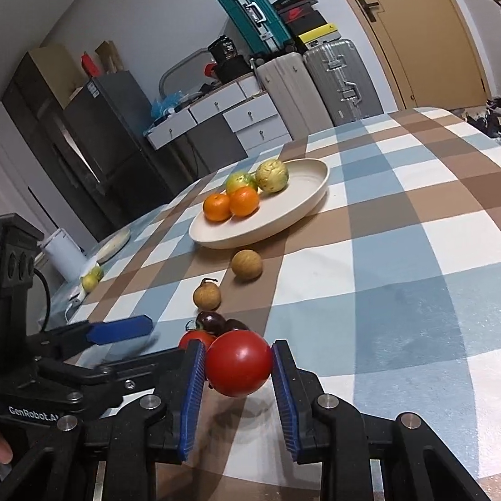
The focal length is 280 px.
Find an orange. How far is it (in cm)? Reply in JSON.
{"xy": [245, 200], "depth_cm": 35.7}
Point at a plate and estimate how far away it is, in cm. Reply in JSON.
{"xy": [202, 230], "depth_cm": 38.2}
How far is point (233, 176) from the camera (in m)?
0.393
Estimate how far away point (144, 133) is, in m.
1.995
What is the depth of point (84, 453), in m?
0.054
